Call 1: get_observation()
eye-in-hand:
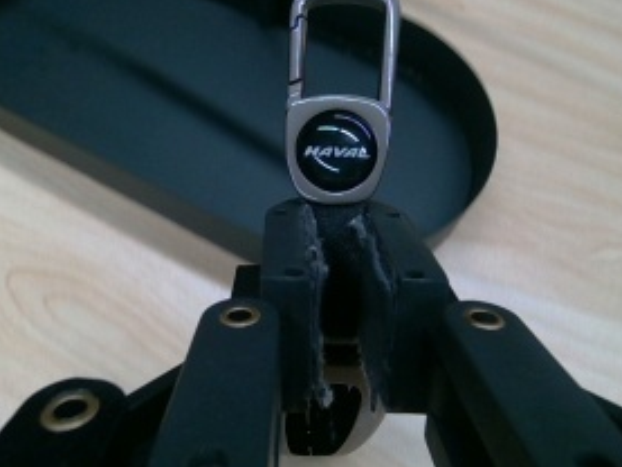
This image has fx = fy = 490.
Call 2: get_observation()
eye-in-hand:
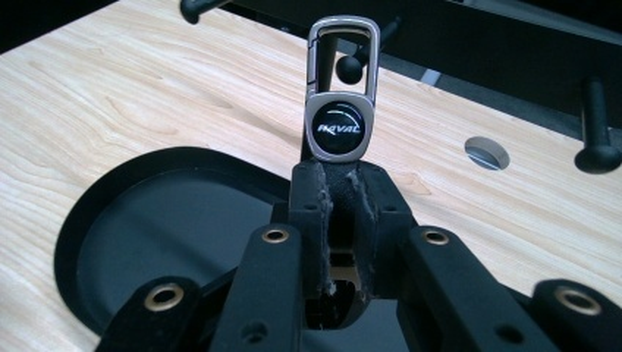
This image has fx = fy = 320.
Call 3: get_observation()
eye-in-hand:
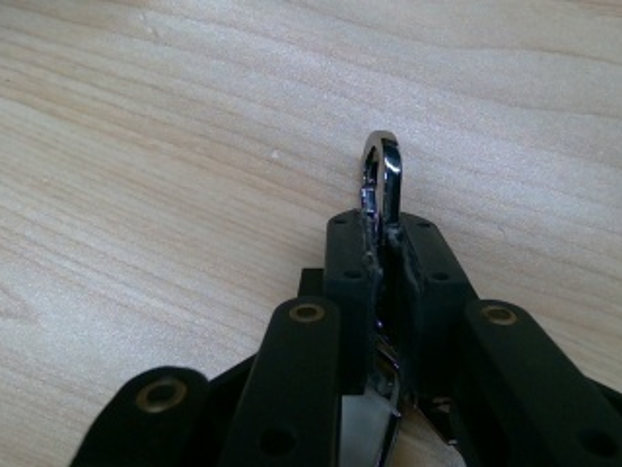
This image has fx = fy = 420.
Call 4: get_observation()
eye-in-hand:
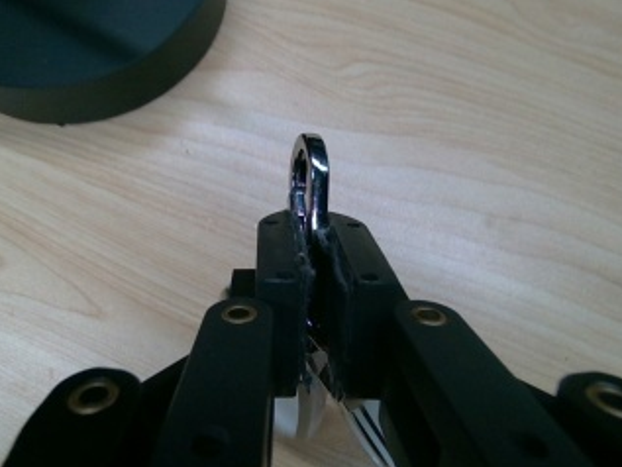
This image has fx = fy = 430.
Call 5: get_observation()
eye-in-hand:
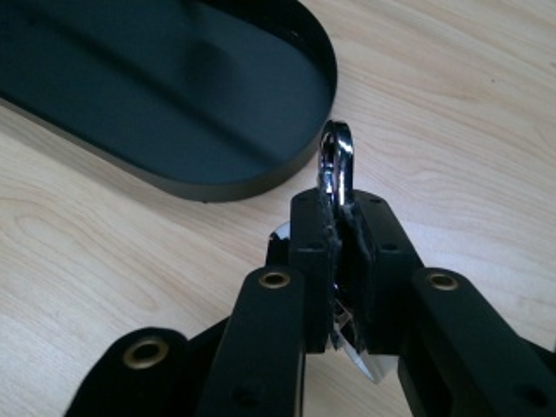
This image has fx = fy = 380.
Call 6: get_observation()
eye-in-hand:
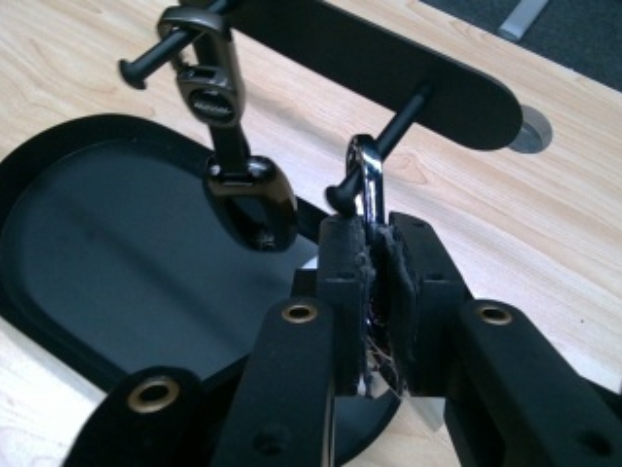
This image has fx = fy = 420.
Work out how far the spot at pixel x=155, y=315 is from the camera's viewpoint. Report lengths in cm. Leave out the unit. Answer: 27.8
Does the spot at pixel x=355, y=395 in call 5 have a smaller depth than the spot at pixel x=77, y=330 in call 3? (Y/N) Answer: N
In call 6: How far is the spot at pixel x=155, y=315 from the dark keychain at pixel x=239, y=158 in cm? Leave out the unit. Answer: 15.5
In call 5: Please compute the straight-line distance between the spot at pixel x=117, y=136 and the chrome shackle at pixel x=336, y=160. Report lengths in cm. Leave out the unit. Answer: 20.4
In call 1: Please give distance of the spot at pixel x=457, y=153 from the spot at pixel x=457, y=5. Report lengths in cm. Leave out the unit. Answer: 12.7
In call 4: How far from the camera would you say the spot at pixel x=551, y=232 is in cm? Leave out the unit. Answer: 20.0
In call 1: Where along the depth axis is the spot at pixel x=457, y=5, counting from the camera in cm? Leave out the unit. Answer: 31.9
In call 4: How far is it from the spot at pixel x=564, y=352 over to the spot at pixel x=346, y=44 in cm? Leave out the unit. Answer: 17.1
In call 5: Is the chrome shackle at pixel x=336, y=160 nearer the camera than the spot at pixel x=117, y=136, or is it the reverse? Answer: chrome shackle at pixel x=336, y=160
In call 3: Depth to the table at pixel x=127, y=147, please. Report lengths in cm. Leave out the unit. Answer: 11.6
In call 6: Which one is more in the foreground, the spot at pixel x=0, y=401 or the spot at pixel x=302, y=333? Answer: spot at pixel x=302, y=333
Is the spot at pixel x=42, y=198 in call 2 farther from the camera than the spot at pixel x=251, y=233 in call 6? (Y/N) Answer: Y
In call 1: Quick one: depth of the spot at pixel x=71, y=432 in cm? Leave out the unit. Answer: 5.6
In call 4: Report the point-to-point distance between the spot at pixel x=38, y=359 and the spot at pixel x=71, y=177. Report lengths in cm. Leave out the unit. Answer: 7.9
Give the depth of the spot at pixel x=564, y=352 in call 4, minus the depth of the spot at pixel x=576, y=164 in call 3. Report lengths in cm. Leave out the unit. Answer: 7.7
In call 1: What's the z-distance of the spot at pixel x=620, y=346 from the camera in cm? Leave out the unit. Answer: 21.2
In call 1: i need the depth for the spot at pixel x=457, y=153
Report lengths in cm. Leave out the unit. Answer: 25.6
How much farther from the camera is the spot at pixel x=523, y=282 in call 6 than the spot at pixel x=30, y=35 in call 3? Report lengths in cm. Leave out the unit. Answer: 16.6
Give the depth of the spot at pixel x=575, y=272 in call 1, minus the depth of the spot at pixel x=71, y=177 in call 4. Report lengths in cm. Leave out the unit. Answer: 4.6
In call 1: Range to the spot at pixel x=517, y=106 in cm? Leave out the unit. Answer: 27.9
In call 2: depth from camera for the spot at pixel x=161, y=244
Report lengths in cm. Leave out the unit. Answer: 24.8
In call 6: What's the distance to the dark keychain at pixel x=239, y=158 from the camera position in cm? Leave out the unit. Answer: 16.7
